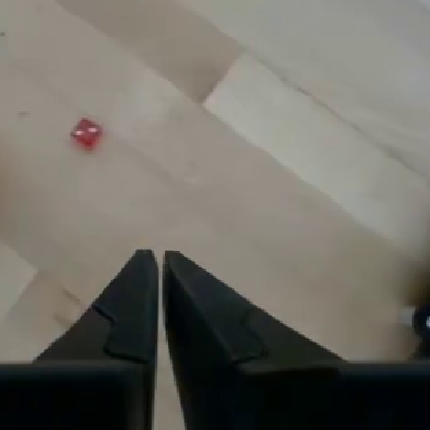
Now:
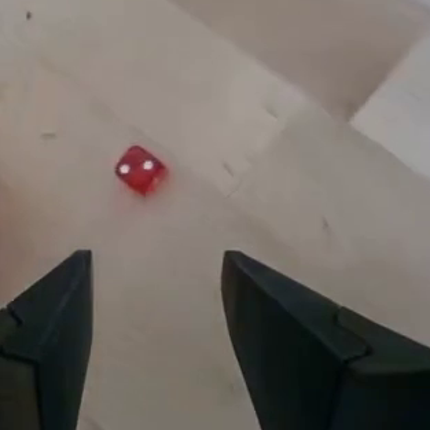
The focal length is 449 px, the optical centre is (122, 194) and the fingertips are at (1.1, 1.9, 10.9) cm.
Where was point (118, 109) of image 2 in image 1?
[69, 96]
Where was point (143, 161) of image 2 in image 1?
[89, 127]
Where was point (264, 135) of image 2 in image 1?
[156, 112]
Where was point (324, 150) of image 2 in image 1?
[190, 121]
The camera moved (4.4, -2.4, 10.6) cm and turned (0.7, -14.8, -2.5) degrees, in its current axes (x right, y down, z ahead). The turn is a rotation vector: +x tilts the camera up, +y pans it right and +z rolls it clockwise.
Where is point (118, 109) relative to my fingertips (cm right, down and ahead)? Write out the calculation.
Same point in image 1: (69, 96)
Lens distortion: small
Corrected for the turn = (69, 96) rotated by (-0.7, 14.8, 2.5) degrees = (190, 102)
Parallax in x = 190 - 118 = 72 px
Pixels from centre = 190 - 122 = 68 px
Depth = (focal length * move right - pixels from centre * move ahead) / parallax = (449 * 4.4 - 68 * 10.6) / 72 = (1975.6 - 720.8) / 72 = 1254.8 / 72 = 17.4 cm
Right of the camera = (x - centre x) * depth / focal length = (118 - 122) * 17.4 / 449 = -0.2 cm
Down from the camera = (y - centre y) * depth / focal length = (109 - 194) * 17.4 / 449 = -3.3 cm
From the fingertips = (right, down, depth) - fingertips = (-0.2, -3.3, 17.4) - (1.1, 1.9, 10.9) = (-1.3, -5.2, 6.5) cm
Is that point where the fingertips would close? no
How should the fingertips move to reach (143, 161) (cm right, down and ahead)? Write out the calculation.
Same point in image 1: (89, 127)
Lens distortion: small
Corrected for the turn = (89, 127) rotated by (-0.7, 14.8, 2.5) degrees = (209, 133)
Parallax in x = 209 - 143 = 66 px
Pixels from centre = 209 - 122 = 87 px
Depth = (focal length * move right - pixels from centre * move ahead) / parallax = (449 * 4.4 - 87 * 10.6) / 66 = (1975.6 - 922.2) / 66 = 1053.4 / 66 = 16.0 cm
Right of the camera = (x - centre x) * depth / focal length = (143 - 122) * 16.0 / 449 = 0.7 cm
Down from the camera = (y - centre y) * depth / focal length = (161 - 194) * 16.0 / 449 = -1.2 cm
From the fingertips = (right, down, depth) - fingertips = (0.7, -1.2, 16.0) - (1.1, 1.9, 10.9) = (-0.4, -3.1, 5.1) cm
Is that point where the fingertips would close? no
